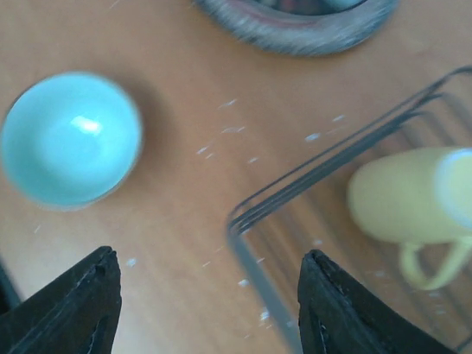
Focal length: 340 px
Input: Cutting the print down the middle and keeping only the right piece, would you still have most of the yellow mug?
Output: Yes
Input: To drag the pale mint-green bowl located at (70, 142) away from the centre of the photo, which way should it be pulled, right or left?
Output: Left
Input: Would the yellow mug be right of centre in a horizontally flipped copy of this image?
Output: No
